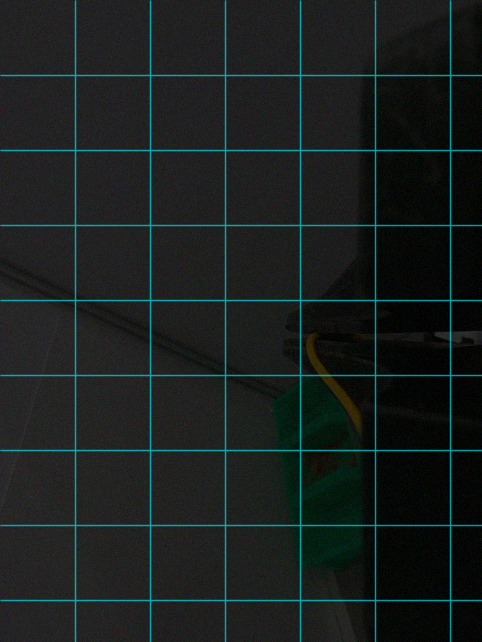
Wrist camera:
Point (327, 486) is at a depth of 77.8 centimetres.
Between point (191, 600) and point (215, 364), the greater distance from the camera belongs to point (215, 364).
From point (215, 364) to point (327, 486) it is 40.1 centimetres.
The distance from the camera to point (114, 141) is 73.0 centimetres.
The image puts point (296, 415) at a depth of 99.6 centimetres.
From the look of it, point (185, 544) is 67.1 centimetres from the camera.
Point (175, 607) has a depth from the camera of 58.9 centimetres.
